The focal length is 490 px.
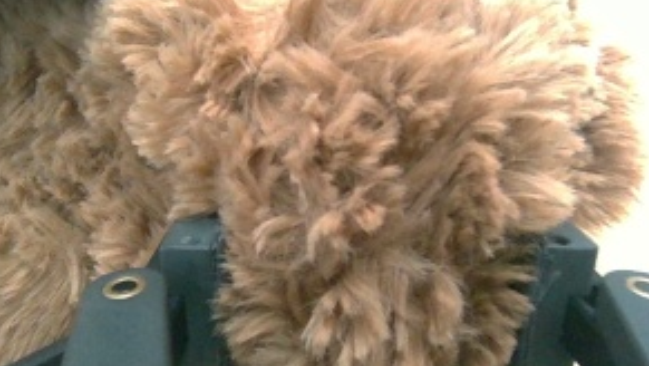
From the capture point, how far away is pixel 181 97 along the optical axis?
0.261 ft

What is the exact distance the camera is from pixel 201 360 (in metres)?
0.08

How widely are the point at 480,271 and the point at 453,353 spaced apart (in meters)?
0.01

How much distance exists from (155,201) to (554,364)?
0.261 feet

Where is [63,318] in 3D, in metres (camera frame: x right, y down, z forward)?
(-0.060, 0.031, 0.110)

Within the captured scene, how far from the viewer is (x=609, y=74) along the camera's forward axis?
3.45 inches

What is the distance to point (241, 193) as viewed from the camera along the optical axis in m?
0.07

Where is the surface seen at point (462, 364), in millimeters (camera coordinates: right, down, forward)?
(22, 29, 79)

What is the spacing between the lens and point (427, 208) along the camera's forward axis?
74mm

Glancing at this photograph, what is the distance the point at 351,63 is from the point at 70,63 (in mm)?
76

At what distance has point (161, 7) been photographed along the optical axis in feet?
0.26

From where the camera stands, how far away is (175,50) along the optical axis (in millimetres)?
79

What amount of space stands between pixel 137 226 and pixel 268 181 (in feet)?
0.14

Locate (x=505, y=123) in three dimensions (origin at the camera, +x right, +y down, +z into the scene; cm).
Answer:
(2.7, -0.9, 7.4)

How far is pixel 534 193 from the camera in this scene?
2.94 inches

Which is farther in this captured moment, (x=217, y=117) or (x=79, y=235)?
(x=79, y=235)

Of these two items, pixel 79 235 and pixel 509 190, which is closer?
pixel 509 190

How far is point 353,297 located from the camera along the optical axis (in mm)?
73

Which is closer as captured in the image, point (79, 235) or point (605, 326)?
point (605, 326)

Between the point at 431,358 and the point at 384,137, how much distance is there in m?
0.04
